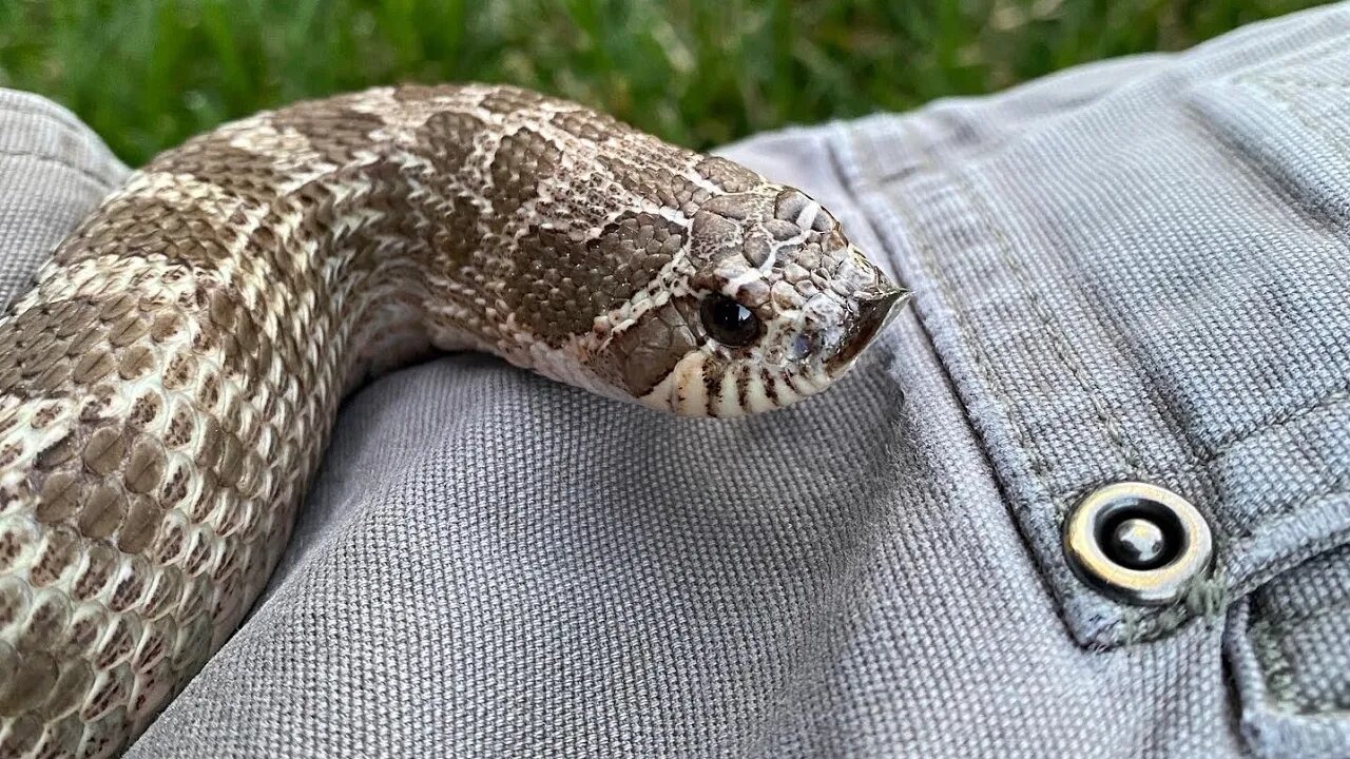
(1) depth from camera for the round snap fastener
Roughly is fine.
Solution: 16 cm
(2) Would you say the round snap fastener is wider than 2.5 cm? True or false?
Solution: false
